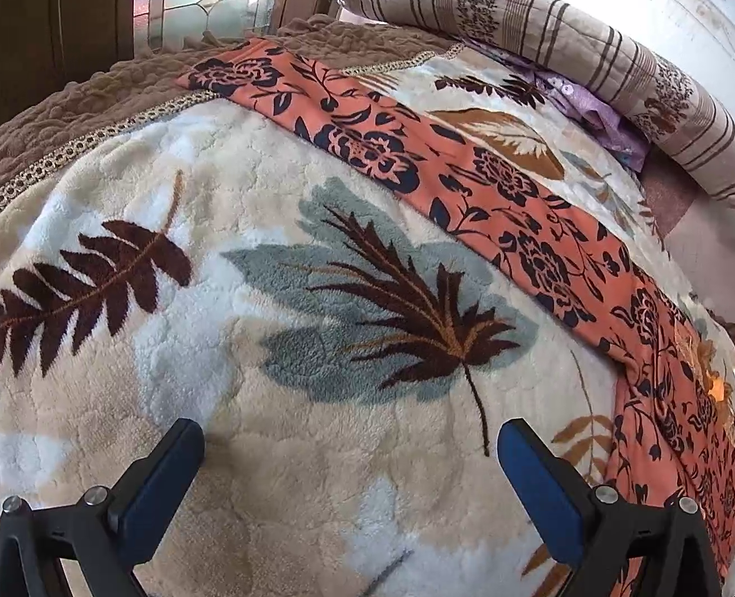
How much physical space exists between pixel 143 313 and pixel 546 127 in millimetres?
503

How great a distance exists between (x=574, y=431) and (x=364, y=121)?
249 mm

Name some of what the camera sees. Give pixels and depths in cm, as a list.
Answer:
- orange floral garment (508, 189): 25.6 cm
- leaf-print blanket (250, 442): 10.8 cm

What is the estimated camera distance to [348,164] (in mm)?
204

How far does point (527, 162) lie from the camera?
31.0cm

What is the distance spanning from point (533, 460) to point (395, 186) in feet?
0.538

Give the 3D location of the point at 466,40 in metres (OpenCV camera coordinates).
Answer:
(0.158, -0.404, 0.410)

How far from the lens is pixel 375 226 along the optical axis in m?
0.181

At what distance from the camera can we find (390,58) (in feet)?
1.118

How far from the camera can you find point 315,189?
0.586 ft

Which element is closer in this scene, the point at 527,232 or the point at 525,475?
the point at 525,475

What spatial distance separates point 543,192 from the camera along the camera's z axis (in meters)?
0.279

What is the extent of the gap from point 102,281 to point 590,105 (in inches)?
21.86

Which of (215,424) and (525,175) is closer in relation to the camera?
(215,424)

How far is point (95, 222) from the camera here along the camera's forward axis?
0.122 metres

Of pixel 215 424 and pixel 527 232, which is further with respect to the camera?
pixel 527 232

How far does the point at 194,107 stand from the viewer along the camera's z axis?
0.620 ft

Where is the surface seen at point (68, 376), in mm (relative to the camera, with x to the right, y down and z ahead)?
(-112, 27, 91)
